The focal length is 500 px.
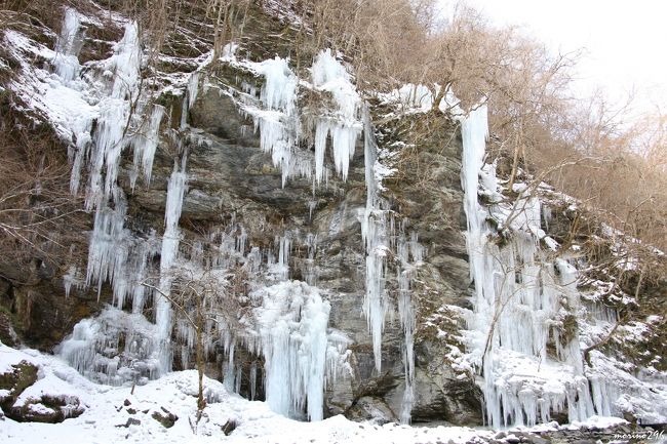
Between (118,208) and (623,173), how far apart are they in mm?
16548

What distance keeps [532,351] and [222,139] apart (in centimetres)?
964

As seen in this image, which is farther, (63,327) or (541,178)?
(541,178)

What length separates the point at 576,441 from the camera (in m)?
10.8

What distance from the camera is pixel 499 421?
11500mm

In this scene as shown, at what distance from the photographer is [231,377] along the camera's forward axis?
1199 cm

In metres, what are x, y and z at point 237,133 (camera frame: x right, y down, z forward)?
(-2.45, -2.25, 12.88)

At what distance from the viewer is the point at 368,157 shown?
13.8 metres

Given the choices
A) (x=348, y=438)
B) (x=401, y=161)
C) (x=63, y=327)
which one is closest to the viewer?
(x=348, y=438)

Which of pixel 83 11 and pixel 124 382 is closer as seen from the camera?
pixel 124 382

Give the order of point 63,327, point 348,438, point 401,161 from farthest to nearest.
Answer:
point 401,161 → point 63,327 → point 348,438

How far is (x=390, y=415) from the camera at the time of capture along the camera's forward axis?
459 inches

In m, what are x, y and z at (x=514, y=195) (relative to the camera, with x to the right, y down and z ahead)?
(5.77, -0.85, 16.06)

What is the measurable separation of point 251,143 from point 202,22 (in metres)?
5.92

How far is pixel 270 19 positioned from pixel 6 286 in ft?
37.4

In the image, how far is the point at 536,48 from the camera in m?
17.5

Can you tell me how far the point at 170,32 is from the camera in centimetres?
1517

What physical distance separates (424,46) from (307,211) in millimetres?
8117

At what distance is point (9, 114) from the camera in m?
11.4

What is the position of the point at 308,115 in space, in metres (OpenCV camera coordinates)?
(-0.66, -2.80, 13.25)

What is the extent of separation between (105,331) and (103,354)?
53cm

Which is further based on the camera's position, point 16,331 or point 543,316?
point 543,316

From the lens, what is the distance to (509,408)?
1168cm
